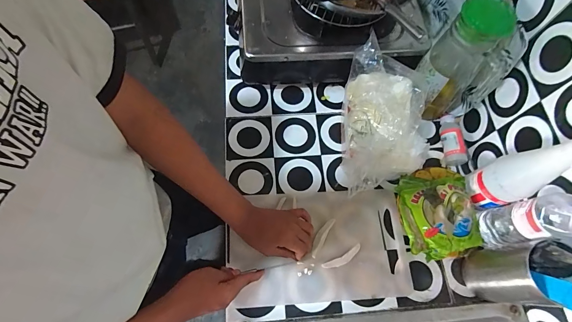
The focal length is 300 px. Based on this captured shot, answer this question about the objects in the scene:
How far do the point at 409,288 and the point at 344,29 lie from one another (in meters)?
0.504

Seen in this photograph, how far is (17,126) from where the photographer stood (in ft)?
0.675

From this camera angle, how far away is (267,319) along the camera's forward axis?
1.673 ft

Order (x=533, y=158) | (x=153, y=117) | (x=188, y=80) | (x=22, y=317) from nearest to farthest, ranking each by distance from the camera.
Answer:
(x=22, y=317), (x=153, y=117), (x=533, y=158), (x=188, y=80)

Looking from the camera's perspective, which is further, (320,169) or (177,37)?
(177,37)

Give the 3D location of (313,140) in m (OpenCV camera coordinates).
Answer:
(0.059, -0.045, 0.654)

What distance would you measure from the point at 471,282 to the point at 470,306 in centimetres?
4.1

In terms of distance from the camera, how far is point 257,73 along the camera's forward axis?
27.04 inches

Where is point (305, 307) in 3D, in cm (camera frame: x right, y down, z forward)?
(3.3, 25.3, 52.0)

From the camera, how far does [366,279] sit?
0.540 metres

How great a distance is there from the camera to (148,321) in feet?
1.251

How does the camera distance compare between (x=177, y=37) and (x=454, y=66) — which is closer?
(x=454, y=66)

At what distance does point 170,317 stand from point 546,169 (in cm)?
55.3

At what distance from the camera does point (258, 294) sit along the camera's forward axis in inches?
20.45

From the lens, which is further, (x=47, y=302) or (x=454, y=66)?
(x=454, y=66)

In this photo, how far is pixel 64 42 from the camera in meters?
0.264

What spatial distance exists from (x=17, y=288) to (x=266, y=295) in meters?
0.369

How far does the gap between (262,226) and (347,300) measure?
20.4 cm

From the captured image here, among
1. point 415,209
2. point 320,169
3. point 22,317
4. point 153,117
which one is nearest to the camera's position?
point 22,317

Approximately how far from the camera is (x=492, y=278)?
19.33 inches

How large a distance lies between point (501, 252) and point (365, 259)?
0.218m

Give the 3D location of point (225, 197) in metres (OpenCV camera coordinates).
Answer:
(-0.094, 0.057, 0.471)

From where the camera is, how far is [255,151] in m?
0.630
